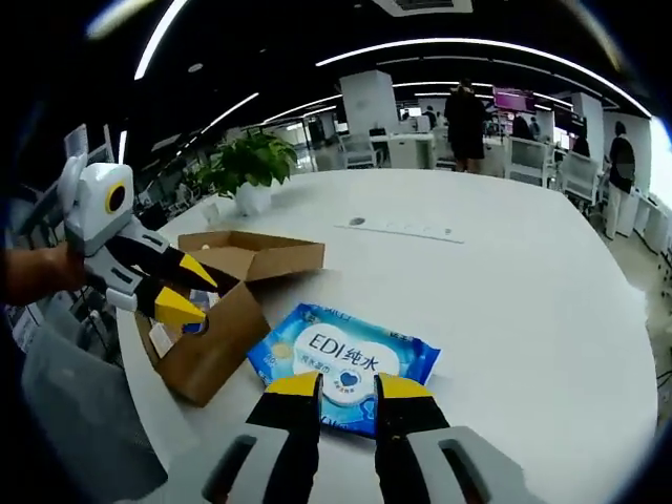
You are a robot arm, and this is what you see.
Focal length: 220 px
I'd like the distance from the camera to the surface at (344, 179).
92.7 centimetres

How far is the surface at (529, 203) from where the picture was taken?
48.8 centimetres

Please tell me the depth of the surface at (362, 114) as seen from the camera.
454.6 centimetres

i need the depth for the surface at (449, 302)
27.3 centimetres

